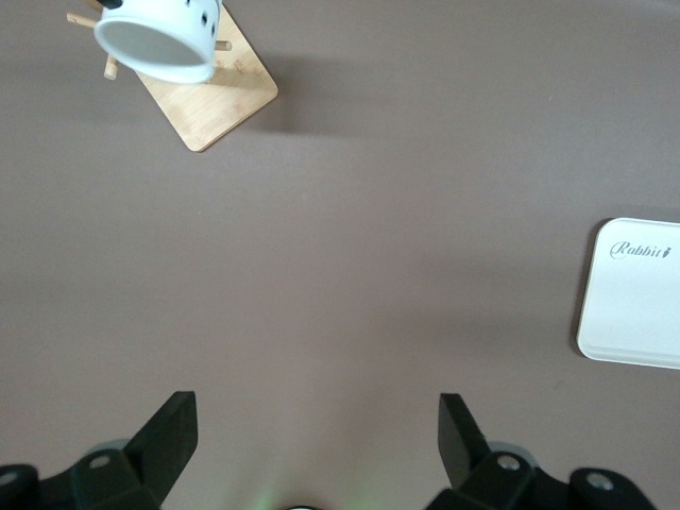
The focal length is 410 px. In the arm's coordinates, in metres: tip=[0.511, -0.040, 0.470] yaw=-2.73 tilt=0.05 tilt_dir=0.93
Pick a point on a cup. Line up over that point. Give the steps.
Cup: at (160, 36)
Going straight down, the gripper lands at: (349, 265)
Error right in the picture ≈ -0.144 m
Error up in the picture ≈ 0.230 m
Picture right, in the arm's axes = (cos(yaw), sin(yaw)) = (cos(-2.73), sin(-2.73)) = (-0.916, -0.400)
Picture up, in the arm's axes = (-sin(yaw), cos(yaw)) = (0.400, -0.916)
Move = error right × picture right + error up × picture up = -0.144 × (-0.916, -0.400) + 0.230 × (0.400, -0.916) = (0.224, -0.153) m
Goal = tip + move = (0.511, -0.040) + (0.224, -0.153) = (0.735, -0.193) m
Distance to move = √(0.224² + (-0.153)²) = 0.271 m
Lined up before moving (within 0.02 m)? 0.271 ≥ 0.02, so no
